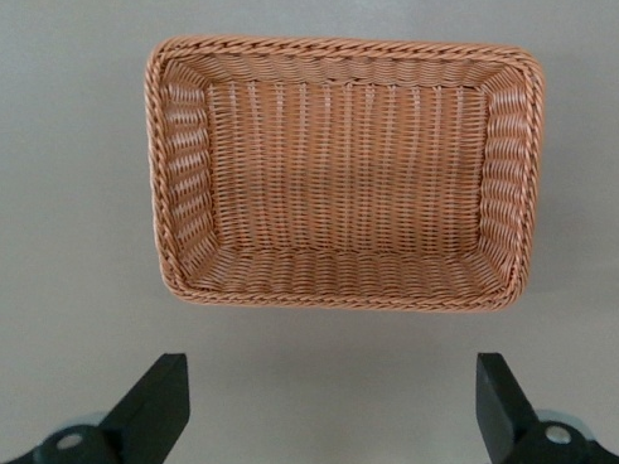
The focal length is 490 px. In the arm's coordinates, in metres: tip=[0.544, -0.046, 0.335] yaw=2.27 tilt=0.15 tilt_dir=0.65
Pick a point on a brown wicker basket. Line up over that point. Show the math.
Brown wicker basket: pixel (330, 173)
Where the gripper would land: (356, 162)
Offset right in the picture ≈ -0.026 m
Offset up in the picture ≈ -0.011 m
Picture right, in the arm's axes = (cos(yaw), sin(yaw)) = (cos(2.27), sin(2.27)) = (-0.644, 0.765)
Picture up, in the arm's axes = (-sin(yaw), cos(yaw)) = (-0.765, -0.644)
Move = offset right × picture right + offset up × picture up = -0.026 × (-0.644, 0.765) + (-0.011) × (-0.765, -0.644) = (0.025, -0.013) m
Target = tip + move = (0.544, -0.046) + (0.025, -0.013) = (0.569, -0.059) m
Distance to move = √(0.025² + (-0.013)²) = 0.028 m
Lined up to begin with (within 0.02 m)? 0.028 ≥ 0.02, so no
